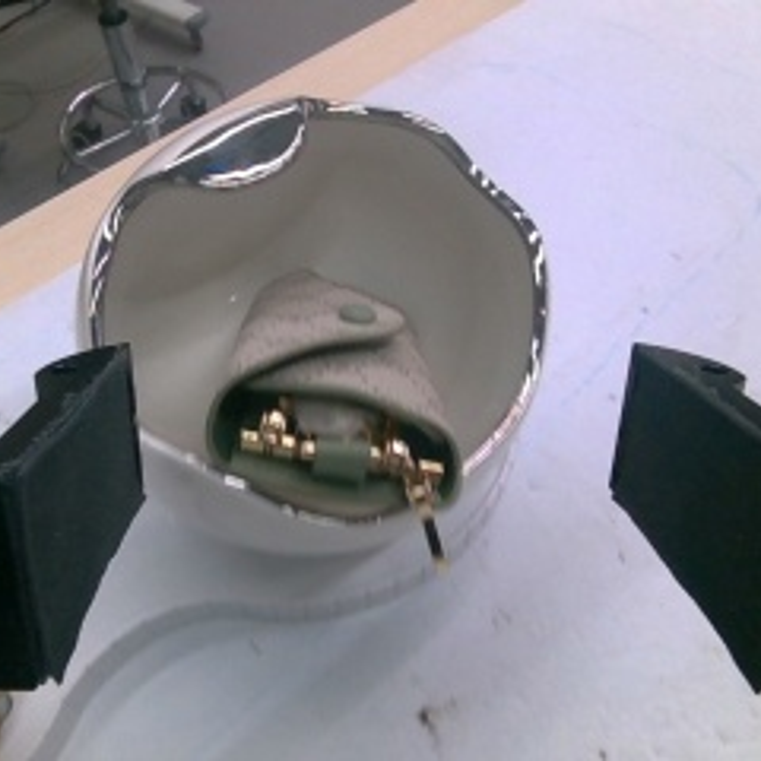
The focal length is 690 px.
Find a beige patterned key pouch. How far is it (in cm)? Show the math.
Position in the image: (328, 426)
Edges: (233, 363), (455, 448)
Apparent span = √((455 - 233)² + (448 - 363)²) = 238 px
True span ≈ 5.7 cm
Depth = focal length × true span / apparent span = 690 × 5.7 / 238 = 16.5 cm
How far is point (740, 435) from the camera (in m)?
0.080
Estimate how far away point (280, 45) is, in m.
1.582
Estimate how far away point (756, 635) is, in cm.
7.7
